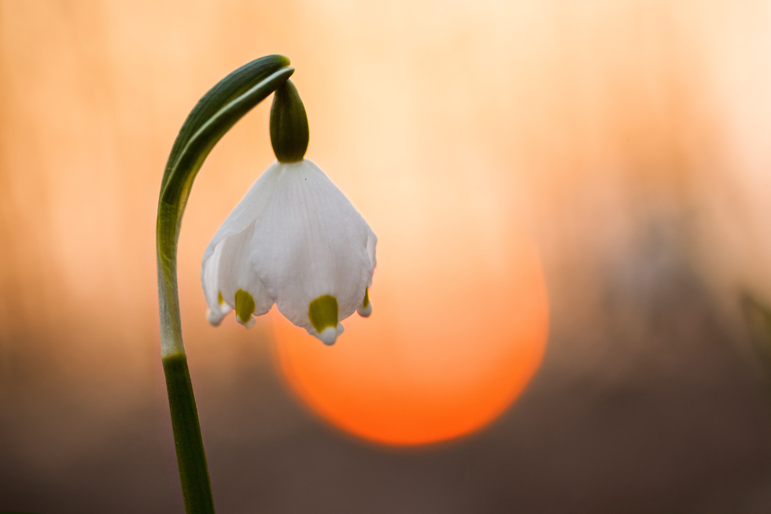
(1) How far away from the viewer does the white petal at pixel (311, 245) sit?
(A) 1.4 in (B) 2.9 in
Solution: B
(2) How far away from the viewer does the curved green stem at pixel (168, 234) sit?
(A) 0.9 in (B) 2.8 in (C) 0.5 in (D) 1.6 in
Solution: B
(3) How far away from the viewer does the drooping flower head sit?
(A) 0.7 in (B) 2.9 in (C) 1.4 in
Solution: B
